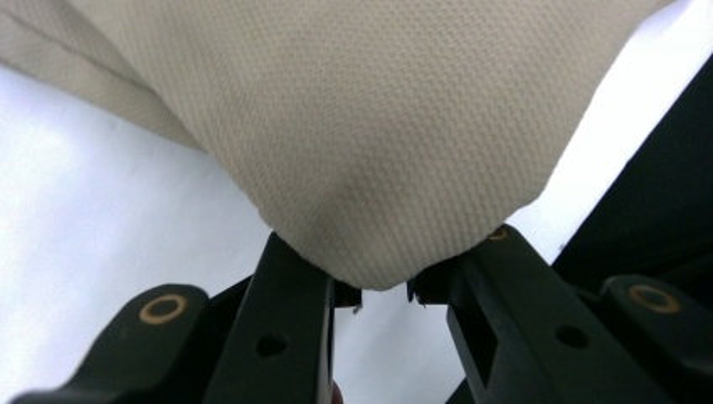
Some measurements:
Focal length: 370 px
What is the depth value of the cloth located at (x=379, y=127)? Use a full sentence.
The depth of the cloth located at (x=379, y=127) is 7.3 cm.
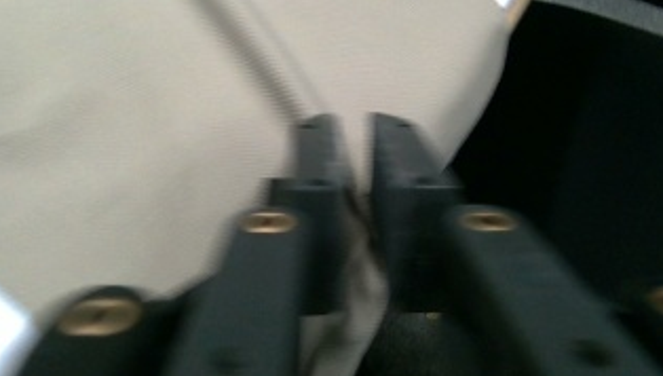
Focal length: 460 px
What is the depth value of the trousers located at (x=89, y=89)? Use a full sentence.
The depth of the trousers located at (x=89, y=89) is 11.8 cm.
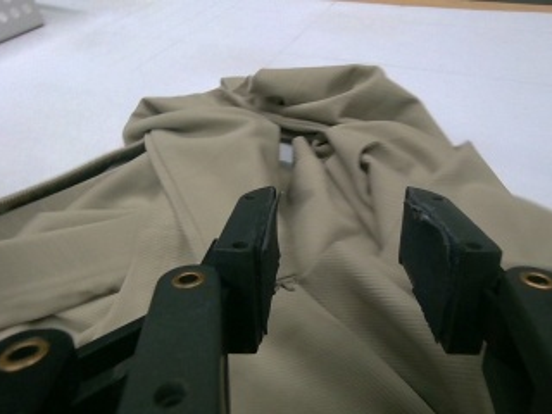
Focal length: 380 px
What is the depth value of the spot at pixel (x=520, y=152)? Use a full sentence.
The depth of the spot at pixel (x=520, y=152) is 21.9 cm.
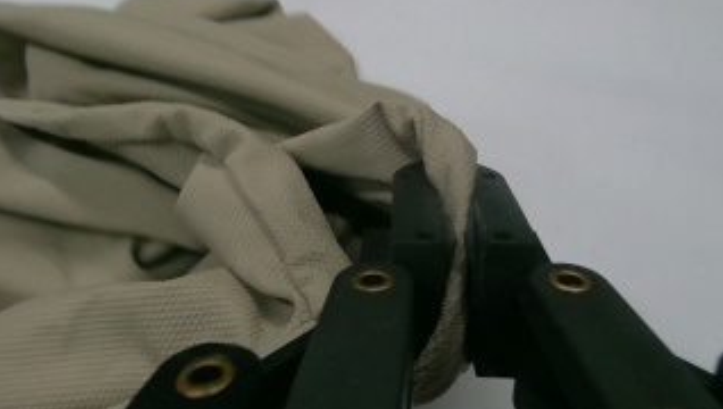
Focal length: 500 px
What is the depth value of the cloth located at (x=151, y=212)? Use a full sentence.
The depth of the cloth located at (x=151, y=212) is 17.0 cm.
